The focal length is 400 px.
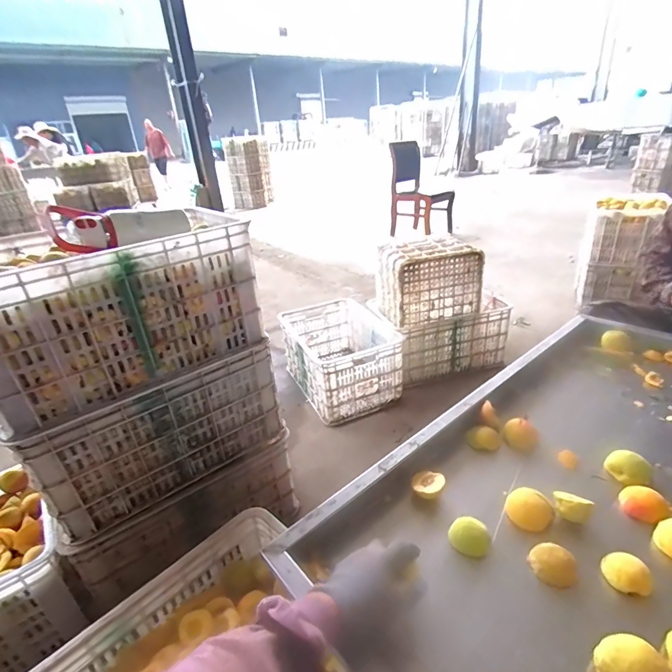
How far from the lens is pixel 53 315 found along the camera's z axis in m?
0.646

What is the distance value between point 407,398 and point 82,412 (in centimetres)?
120.2

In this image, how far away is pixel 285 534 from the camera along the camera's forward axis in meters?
0.573

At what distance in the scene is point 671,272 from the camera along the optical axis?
110.7 cm

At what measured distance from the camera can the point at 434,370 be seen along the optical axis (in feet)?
5.579

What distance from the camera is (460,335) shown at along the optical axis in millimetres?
1668

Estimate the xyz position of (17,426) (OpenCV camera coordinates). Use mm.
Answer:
(-535, 153, 673)

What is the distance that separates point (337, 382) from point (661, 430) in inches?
36.22

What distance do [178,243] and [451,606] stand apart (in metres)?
0.716

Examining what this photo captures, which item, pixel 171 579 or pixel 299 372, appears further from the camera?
pixel 299 372

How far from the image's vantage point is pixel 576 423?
805mm

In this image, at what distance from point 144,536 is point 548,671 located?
2.643 feet

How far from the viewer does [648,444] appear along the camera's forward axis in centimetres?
74.3

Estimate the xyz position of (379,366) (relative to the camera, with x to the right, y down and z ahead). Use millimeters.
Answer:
(164, 115, 1498)

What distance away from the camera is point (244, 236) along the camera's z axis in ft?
2.700

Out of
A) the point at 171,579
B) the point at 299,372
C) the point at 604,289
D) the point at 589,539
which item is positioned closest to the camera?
the point at 589,539

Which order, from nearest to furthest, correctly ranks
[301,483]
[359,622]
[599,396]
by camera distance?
1. [359,622]
2. [599,396]
3. [301,483]

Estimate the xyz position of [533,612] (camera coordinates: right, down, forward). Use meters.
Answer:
(0.253, 0.354, 0.513)

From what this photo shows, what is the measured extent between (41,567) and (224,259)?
2.291ft

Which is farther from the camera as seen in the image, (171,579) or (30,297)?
(171,579)

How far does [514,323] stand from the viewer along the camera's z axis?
7.226 feet

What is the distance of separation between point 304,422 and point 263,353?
2.357 feet

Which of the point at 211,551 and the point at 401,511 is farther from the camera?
the point at 211,551
